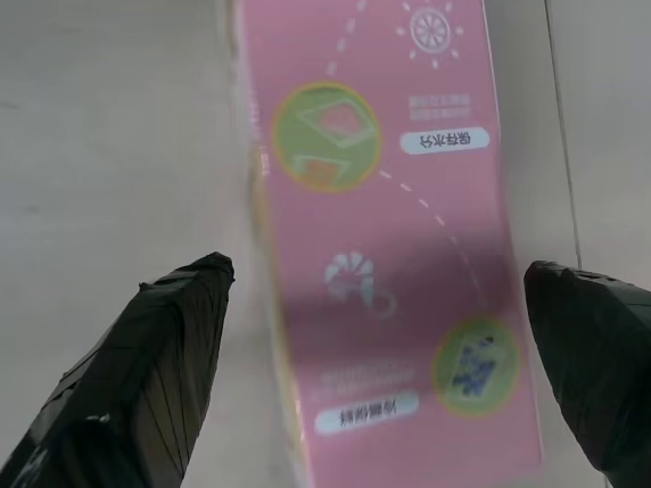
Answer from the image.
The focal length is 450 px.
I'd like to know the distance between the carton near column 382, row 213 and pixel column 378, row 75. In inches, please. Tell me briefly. The distance is about 1.1 inches.
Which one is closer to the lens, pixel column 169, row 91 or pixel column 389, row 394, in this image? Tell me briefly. Pixel column 389, row 394 is closer.
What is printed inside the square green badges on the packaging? The green badges are round, not square; they contain small pictures.
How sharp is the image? It is somewhat blurry.
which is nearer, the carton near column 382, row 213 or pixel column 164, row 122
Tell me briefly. The carton near column 382, row 213 is closest.
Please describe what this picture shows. A pink box printed with upside-down Chinese text, white icons and round green pictures lies on a pale surface between two black-wrapped gripper fingers.
